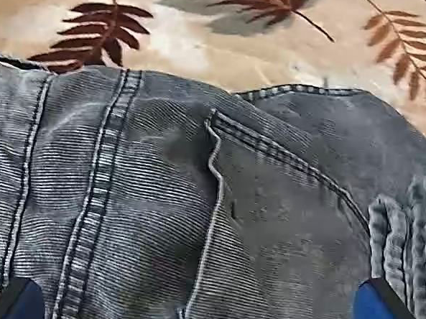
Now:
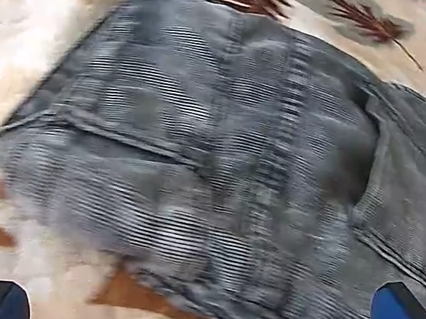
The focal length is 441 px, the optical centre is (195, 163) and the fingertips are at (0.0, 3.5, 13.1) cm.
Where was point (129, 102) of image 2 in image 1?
out of view
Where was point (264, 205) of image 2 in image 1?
out of view
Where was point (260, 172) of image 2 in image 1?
[56, 301]
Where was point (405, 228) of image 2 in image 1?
[273, 297]
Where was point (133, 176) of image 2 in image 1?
out of view
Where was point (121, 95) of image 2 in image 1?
out of view
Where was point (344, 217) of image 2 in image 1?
out of view
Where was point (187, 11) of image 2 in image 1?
out of view
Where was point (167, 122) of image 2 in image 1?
out of view
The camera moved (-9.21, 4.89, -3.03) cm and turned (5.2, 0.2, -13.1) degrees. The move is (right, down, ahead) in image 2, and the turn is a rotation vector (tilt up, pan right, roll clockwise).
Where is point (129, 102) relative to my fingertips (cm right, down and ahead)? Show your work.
Match in image 1: out of view, so can't triangulate
Estimated depth: about 18.8 cm
Right of the camera = (x - centre x) * depth / focal length = (129 - 195) * 18.8 / 441 = -2.8 cm
Down from the camera = (y - centre y) * depth / focal length = (102 - 163) * 18.8 / 441 = -2.6 cm
Offset = (right, down, depth) - fingertips = (-2.8, -2.6, 18.8) - (0.0, 3.5, 13.1) = (-2.8, -6.1, 5.7) cm
Between the fingers? no
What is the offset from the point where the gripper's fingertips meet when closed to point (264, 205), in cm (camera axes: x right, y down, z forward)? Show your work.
Match in image 1: out of view, so can't triangulate
Estimated depth: about 17.4 cm
Right of the camera = (x - centre x) * depth / focal length = (264 - 195) * 17.4 / 441 = 2.7 cm
Down from the camera = (y - centre y) * depth / focal length = (205 - 163) * 17.4 / 441 = 1.7 cm
Offset = (right, down, depth) - fingertips = (2.7, 1.7, 17.4) - (0.0, 3.5, 13.1) = (2.7, -1.8, 4.3) cm
Between the fingers? no
